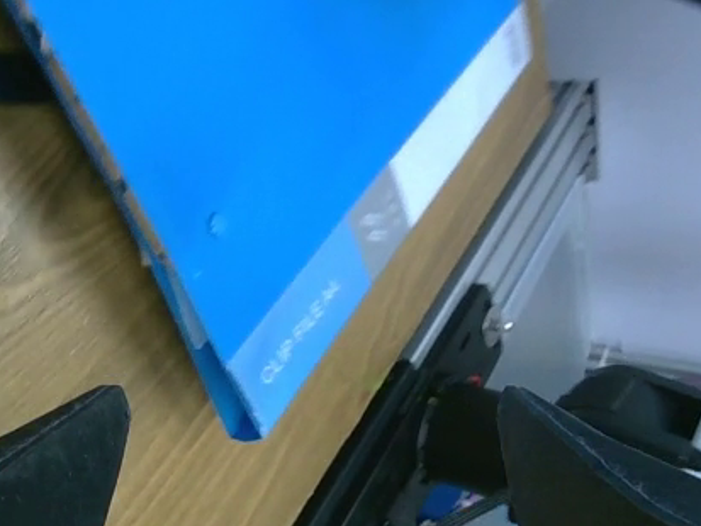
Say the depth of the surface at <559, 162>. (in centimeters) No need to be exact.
That's 55 centimeters.
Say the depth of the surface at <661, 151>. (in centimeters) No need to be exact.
That's 57 centimeters.
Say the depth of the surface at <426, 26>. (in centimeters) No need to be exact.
That's 31 centimeters.
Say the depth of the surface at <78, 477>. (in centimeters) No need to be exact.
That's 12 centimeters.
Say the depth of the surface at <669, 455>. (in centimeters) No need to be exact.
That's 30 centimeters.
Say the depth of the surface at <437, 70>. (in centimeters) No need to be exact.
That's 32 centimeters.
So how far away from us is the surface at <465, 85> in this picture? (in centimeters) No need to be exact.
35 centimeters.
